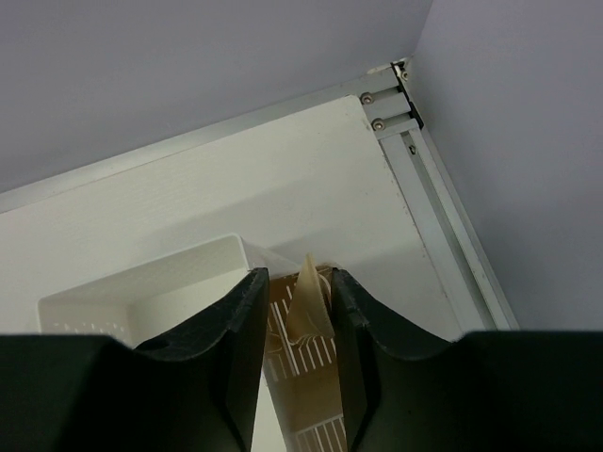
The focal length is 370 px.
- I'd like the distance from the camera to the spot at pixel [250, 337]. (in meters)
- The z-distance from the camera to the spot at pixel [250, 337] is 0.092 meters.
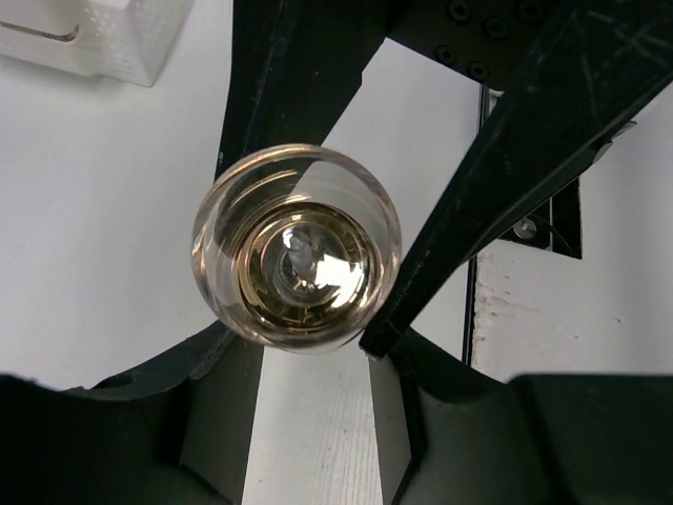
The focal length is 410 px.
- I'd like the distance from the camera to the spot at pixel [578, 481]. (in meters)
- The z-distance from the camera to the spot at pixel [578, 481] is 0.030 meters.
